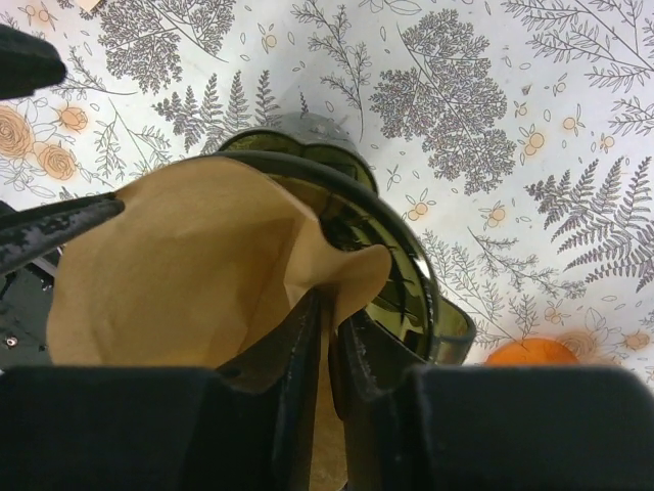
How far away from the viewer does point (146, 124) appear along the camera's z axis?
11.74 inches

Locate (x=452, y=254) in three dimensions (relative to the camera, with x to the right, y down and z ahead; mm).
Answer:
(99, 4, 329)

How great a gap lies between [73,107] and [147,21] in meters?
0.087

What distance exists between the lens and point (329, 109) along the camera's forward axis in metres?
0.289

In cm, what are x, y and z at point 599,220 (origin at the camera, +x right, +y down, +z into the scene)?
(21.2, -2.3, 31.3)

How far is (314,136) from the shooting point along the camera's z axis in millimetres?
297

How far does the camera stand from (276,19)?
0.880 feet

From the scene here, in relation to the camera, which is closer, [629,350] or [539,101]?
[539,101]

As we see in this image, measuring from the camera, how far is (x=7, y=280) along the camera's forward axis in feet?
1.155

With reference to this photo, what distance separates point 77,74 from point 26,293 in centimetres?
20.3

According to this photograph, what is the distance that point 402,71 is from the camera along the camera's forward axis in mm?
277

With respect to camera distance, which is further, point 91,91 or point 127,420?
point 91,91

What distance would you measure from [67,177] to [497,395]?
0.368 m

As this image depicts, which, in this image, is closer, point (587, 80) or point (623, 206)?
point (587, 80)

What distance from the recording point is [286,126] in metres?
0.295

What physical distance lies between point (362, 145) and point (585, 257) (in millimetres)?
205

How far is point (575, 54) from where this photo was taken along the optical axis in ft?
0.882
